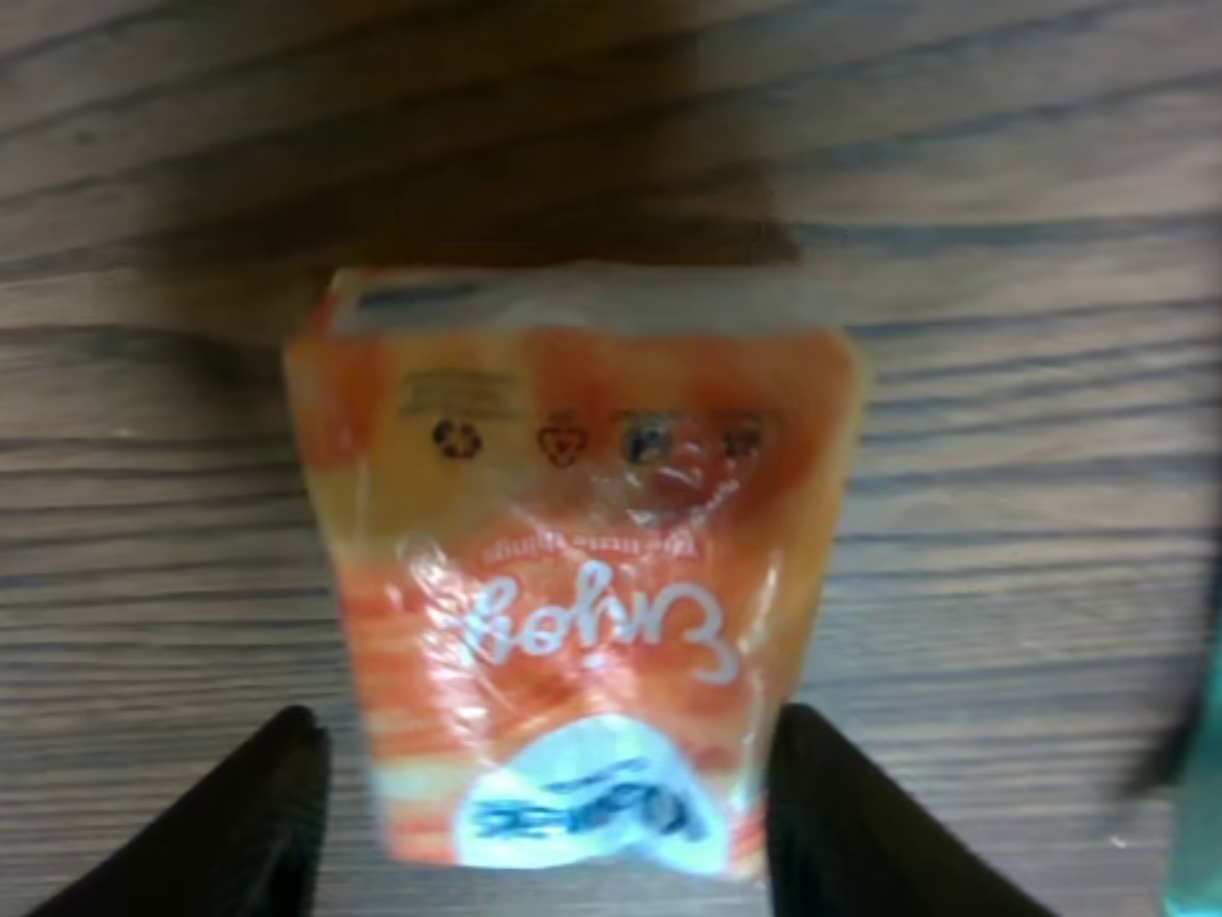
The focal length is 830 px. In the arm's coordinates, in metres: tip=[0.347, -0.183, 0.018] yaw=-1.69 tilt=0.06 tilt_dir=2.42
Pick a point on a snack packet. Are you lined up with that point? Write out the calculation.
Snack packet: pixel (576, 480)
Going straight down, the gripper lands at: (529, 753)
Offset right in the image ≈ 0.005 m
Offset up in the image ≈ 0.038 m
Image right, in the arm's axes = (cos(yaw), sin(yaw)) = (cos(-1.69), sin(-1.69)) = (-0.119, -0.993)
Image up, in the arm's axes = (-sin(yaw), cos(yaw)) = (0.993, -0.119)
Move = offset right × image right + offset up × image up = 0.005 × (-0.119, -0.993) + 0.038 × (0.993, -0.119) = (0.037, -0.009) m
Goal = tip + move = (0.347, -0.183) + (0.037, -0.009) = (0.384, -0.192) m
Distance to move = √(0.037² + (-0.009)²) = 0.038 m
Lined up (within 0.02 m)? 0.038 ≥ 0.02, so no
